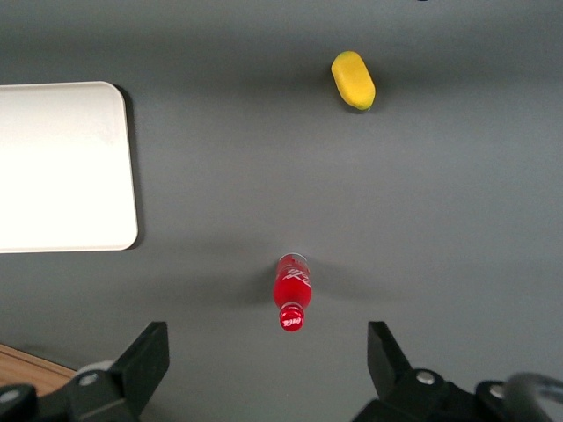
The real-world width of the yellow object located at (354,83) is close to 2in.
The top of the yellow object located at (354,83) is 2in above the table.
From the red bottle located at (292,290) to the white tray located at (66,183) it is 16in.
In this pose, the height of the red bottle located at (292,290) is 7in.
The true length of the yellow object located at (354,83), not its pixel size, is 3in.
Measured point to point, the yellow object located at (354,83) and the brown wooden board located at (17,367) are 28in apart.
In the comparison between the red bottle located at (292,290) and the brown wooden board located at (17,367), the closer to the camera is the red bottle.
